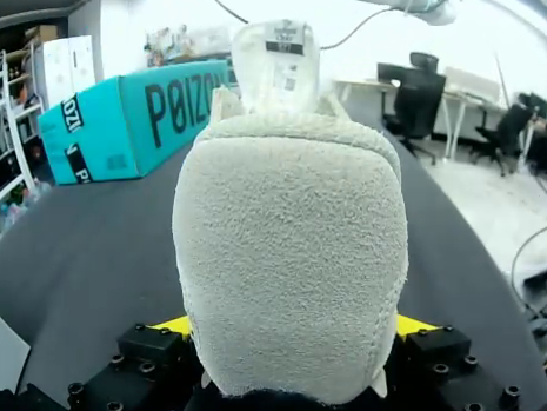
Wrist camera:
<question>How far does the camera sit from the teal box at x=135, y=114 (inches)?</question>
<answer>11.9</answer>
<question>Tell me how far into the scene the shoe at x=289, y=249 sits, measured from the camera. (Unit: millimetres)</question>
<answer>59</answer>
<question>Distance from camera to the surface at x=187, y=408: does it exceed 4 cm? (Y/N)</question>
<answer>Y</answer>
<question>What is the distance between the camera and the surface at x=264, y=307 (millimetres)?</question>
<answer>61</answer>
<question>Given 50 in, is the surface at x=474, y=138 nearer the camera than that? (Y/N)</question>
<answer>N</answer>
